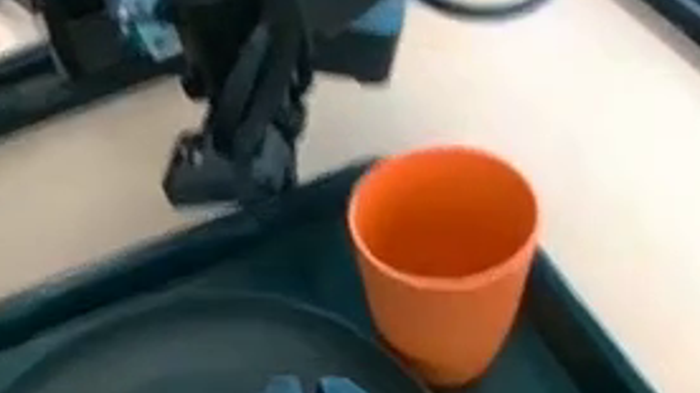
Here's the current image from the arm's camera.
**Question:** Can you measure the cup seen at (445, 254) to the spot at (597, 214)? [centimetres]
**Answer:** 11.2

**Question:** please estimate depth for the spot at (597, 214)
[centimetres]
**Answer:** 48.8

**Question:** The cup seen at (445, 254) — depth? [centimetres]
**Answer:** 42.5

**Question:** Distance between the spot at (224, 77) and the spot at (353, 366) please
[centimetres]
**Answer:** 15.9

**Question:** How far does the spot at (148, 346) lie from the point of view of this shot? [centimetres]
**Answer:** 44.4

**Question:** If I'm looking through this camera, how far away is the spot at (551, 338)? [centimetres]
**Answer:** 43.2

